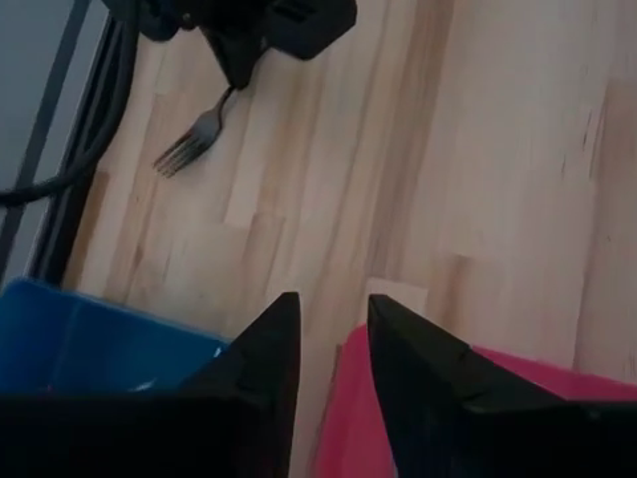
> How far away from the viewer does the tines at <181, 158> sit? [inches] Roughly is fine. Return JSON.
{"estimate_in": 14}
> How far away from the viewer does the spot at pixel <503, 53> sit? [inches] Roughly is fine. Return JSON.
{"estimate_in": 12}
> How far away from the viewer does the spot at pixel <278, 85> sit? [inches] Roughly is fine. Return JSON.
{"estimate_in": 14}
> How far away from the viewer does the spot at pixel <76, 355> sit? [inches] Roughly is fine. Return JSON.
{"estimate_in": 13}
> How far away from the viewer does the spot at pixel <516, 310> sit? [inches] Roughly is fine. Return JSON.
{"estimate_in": 11}
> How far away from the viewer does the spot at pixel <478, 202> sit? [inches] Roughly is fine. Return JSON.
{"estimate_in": 12}
